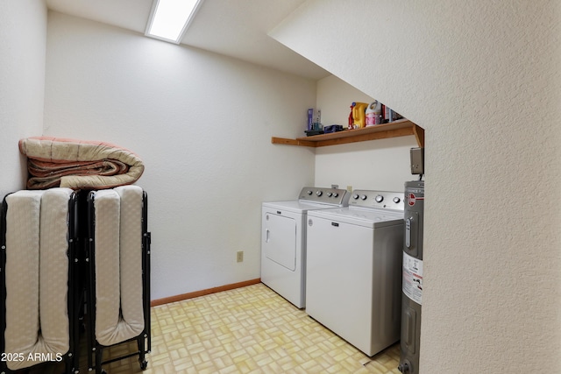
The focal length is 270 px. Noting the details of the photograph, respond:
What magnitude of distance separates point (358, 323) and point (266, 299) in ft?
3.30

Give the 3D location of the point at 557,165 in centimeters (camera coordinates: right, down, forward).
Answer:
(86, -7, 82)

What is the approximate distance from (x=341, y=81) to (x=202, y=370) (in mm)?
2775

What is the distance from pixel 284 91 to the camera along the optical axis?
295cm

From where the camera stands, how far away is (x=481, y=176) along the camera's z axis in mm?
981

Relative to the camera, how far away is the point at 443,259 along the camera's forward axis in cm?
110

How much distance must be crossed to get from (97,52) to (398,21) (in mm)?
2124

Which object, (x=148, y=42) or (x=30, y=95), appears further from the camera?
(x=148, y=42)

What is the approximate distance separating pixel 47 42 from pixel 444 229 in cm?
273

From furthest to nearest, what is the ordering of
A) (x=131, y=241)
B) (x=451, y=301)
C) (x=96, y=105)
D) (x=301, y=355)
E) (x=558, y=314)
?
1. (x=96, y=105)
2. (x=301, y=355)
3. (x=131, y=241)
4. (x=451, y=301)
5. (x=558, y=314)

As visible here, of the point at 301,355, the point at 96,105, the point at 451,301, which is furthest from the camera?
the point at 96,105

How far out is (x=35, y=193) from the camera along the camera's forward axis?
1243 mm

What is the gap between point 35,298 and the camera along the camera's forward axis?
3.93ft

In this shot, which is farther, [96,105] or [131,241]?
[96,105]

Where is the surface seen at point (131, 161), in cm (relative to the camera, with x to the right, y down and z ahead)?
(-94, -16, 167)

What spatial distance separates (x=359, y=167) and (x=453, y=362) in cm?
182

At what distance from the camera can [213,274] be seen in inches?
101

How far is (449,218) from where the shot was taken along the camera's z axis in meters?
1.08

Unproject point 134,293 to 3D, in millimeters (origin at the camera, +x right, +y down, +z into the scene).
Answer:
(-773, 566, 1404)

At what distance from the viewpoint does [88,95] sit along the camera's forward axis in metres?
2.01

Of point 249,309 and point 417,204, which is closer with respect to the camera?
point 417,204

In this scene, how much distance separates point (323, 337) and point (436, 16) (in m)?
1.97

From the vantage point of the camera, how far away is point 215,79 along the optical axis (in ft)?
8.28
